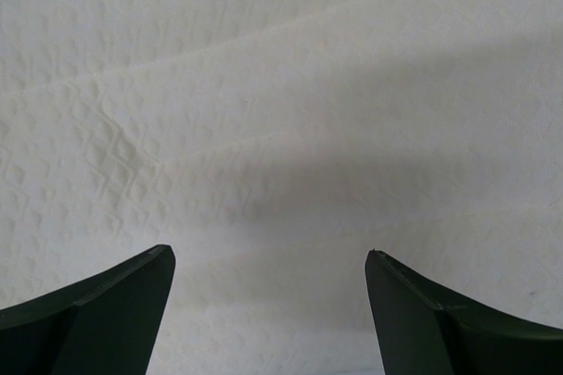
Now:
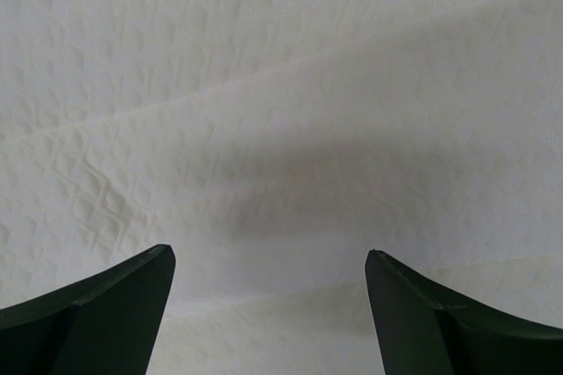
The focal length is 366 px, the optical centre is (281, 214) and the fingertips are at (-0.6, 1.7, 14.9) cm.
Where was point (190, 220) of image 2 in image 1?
[197, 170]
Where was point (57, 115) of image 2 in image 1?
[75, 64]
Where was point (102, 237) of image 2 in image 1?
[112, 182]
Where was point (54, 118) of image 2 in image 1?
[73, 67]
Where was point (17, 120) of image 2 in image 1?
[38, 69]
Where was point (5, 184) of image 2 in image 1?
[23, 128]
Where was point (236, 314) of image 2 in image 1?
[236, 263]
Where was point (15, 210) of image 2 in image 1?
[31, 152]
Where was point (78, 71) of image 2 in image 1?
[99, 21]
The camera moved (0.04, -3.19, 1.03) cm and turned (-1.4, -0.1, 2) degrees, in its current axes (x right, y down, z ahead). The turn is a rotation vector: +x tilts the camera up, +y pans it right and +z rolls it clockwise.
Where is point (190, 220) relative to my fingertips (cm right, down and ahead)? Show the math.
In image 1: (197, 170)
Lens distortion: small
With the camera's turn undone = (197, 170) rotated by (1.4, 0.1, -2) degrees = (196, 164)
Parallax in y = 164 - 220 = -56 px
Pixels from centre = 164 - 214 = -50 px
Depth = (focal length * move down - pixels from centre * move ahead) / parallax = (366 * (-3.19) - (-50) * 1.03) / (-56) = (-1167.54 - (-51.5)) / (-56) = -1116.04 / (-56) = 19.9 cm
Right of the camera = (x - centre x) * depth / focal length = (190 - 281) * 19.9 / 366 = -4.9 cm
Down from the camera = (y - centre y) * depth / focal length = (220 - 214) * 19.9 / 366 = 0.3 cm
Offset = (right, down, depth) - fingertips = (-4.9, 0.3, 19.9) - (-0.6, 1.7, 14.9) = (-4.3, -1.4, 5.0) cm
Would the fingertips close on that exact spot? no
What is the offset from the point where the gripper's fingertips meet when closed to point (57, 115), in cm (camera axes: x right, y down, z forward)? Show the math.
In image 1: (75, 64)
Lens distortion: small
With the camera's turn undone = (75, 64) rotated by (1.4, 0.1, -2) degrees = (68, 61)
Parallax in y = 61 - 115 = -54 px
Pixels from centre = 61 - 214 = -153 px
Depth = (focal length * move down - pixels from centre * move ahead) / parallax = (366 * (-3.19) - (-153) * 1.03) / (-54) = (-1167.54 - (-157.59)) / (-54) = -1009.95 / (-54) = 18.7 cm
Right of the camera ≈ -11.7 cm
Down from the camera ≈ -5.2 cm
Offset = (right, down, depth) - fingertips = (-11.7, -5.2, 18.7) - (-0.6, 1.7, 14.9) = (-11.1, -6.9, 3.8) cm
Would the fingertips close on that exact spot? no
